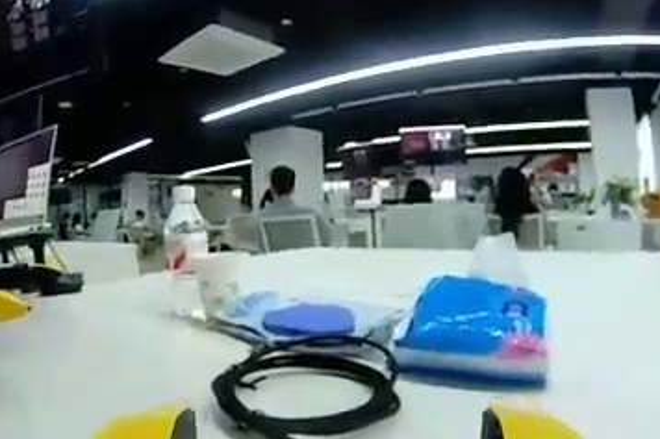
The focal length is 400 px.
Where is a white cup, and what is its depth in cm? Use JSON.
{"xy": [217, 271], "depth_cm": 46.4}
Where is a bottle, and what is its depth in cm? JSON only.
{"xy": [186, 232], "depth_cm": 50.7}
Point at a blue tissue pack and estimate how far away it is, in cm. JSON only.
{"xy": [473, 330], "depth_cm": 27.8}
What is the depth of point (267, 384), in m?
0.297
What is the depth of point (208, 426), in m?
0.229
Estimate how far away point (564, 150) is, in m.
4.900
